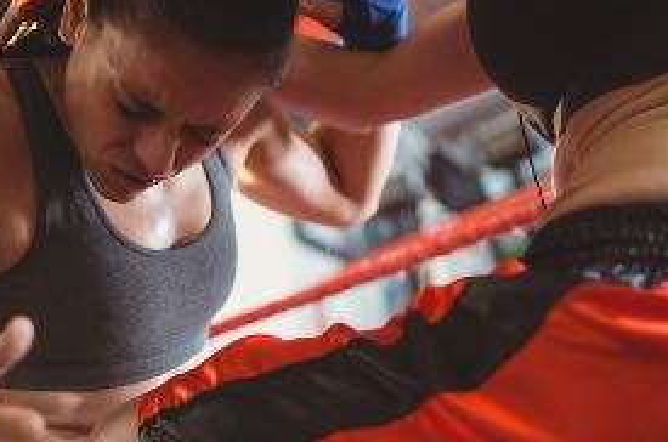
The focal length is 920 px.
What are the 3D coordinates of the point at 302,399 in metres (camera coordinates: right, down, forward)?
(-0.02, 0.13, 0.69)

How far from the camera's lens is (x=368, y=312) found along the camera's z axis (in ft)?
21.4

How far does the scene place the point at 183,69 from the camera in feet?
3.47

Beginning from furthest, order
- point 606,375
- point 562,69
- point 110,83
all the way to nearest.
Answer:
point 110,83 → point 562,69 → point 606,375

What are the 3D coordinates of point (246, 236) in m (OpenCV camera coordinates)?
(-0.45, 0.08, 4.67)

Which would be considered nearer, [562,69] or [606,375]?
[606,375]

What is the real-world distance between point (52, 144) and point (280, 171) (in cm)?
50

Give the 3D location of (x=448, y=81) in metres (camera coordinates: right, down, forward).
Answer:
(0.16, -0.20, 1.38)

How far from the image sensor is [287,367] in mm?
711

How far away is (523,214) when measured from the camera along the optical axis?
1531 millimetres

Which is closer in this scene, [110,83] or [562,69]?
[562,69]

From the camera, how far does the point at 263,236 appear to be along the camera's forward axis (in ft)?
16.0

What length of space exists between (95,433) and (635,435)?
45cm

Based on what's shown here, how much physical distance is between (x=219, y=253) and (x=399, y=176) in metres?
4.96

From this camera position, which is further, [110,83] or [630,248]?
[110,83]

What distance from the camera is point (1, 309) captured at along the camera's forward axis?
3.62 ft

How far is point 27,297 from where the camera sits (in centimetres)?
110

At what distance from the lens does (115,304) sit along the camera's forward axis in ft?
3.73

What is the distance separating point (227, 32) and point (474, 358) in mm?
569

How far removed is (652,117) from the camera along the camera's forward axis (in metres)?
0.79

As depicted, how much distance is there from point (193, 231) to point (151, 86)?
306 millimetres

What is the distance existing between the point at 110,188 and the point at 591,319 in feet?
2.23

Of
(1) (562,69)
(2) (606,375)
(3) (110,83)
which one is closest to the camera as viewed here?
(2) (606,375)
